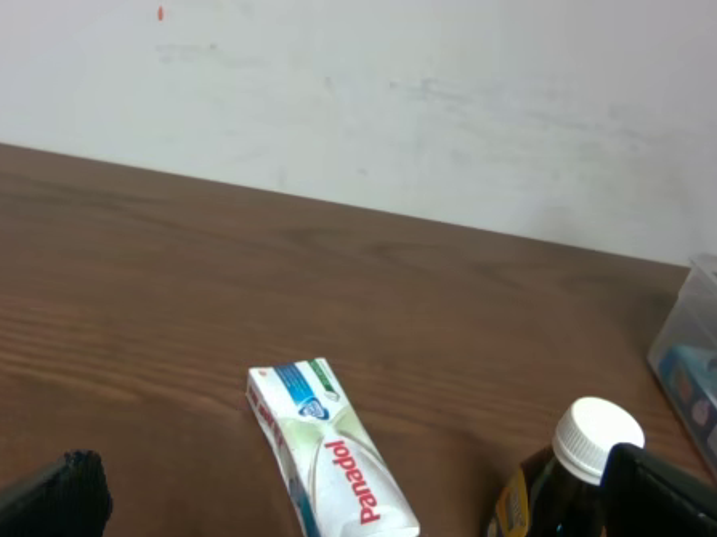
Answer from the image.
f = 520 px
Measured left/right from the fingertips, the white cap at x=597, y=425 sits 10.2 cm right.
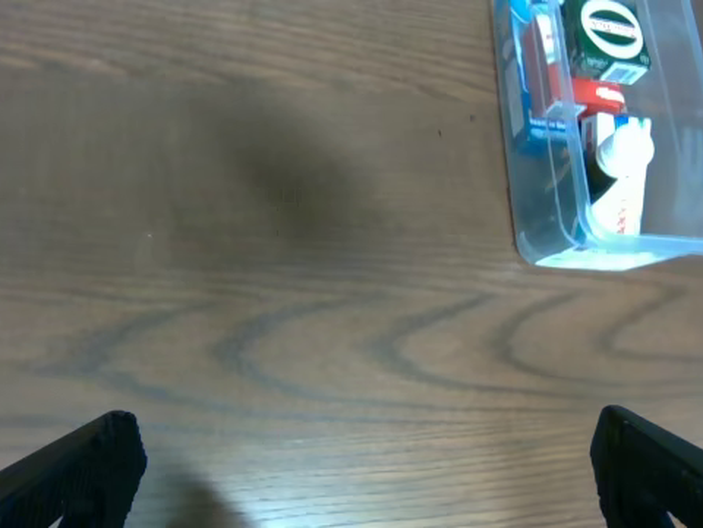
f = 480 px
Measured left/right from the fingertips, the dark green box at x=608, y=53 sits 19.1 cm right.
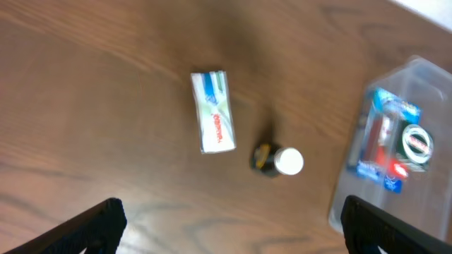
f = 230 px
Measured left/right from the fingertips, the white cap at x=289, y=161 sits 7.7 cm right.
